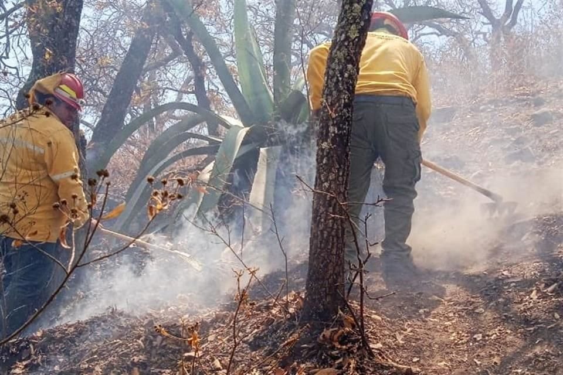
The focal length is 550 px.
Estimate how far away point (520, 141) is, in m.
6.184
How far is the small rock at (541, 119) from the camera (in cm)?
649.2
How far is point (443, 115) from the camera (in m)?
7.758
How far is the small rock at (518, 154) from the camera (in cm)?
593.8
